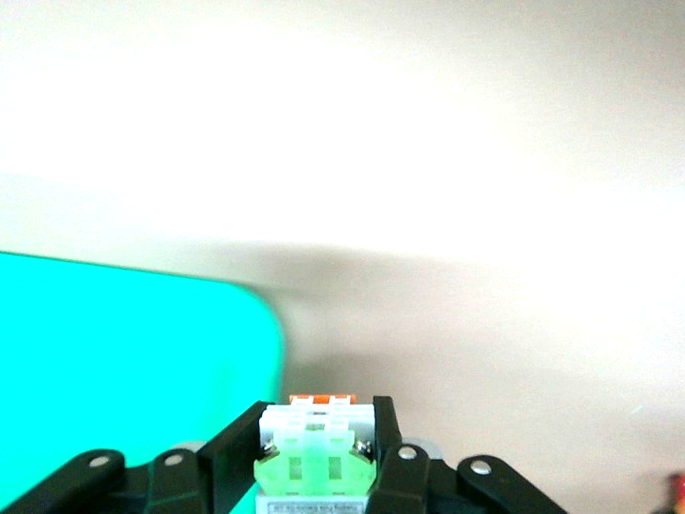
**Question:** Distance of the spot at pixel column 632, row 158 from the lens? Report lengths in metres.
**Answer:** I'd estimate 0.258 m.

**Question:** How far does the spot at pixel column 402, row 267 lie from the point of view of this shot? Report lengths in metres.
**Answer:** 0.255 m or so.

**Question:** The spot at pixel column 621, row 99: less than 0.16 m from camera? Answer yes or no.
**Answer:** no

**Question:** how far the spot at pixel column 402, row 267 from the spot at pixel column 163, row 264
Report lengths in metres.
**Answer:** Estimated: 0.143 m.

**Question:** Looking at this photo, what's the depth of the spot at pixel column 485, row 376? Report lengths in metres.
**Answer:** 0.268 m from the camera.

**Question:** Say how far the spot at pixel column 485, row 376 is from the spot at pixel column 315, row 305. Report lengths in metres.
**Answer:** It's about 0.120 m.

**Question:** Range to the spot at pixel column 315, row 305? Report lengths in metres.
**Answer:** Depth: 0.253 m.

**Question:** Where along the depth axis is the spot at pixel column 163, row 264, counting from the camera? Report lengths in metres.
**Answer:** 0.244 m.

